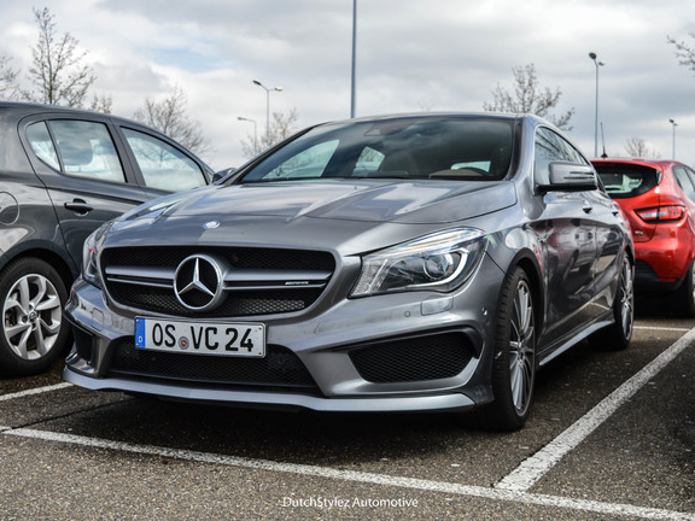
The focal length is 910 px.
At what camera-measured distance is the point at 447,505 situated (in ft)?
9.58

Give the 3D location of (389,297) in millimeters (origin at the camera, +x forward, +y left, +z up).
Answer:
(3308, -152, -134)

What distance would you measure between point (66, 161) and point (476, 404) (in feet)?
10.6

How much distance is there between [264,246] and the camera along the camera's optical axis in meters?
3.37

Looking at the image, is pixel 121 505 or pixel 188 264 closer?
pixel 121 505

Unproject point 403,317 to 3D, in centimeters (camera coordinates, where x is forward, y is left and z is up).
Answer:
(329, -20, -21)

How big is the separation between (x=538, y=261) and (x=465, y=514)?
1.54m

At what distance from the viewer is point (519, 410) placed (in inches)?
153

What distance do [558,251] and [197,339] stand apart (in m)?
1.95

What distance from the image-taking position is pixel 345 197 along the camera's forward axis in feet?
12.5

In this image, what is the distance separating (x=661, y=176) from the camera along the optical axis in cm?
801

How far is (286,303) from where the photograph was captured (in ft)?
11.0

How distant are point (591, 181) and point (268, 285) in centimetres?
190

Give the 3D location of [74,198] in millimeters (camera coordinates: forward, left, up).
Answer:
(5399, 1625, 370)

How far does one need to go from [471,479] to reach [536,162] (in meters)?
1.93

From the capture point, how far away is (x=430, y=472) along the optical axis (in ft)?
10.8

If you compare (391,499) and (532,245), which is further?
(532,245)

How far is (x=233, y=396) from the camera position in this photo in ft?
11.0

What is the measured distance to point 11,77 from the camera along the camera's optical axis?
97.0 ft

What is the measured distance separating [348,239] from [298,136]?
204 centimetres

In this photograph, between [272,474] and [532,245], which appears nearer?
[272,474]
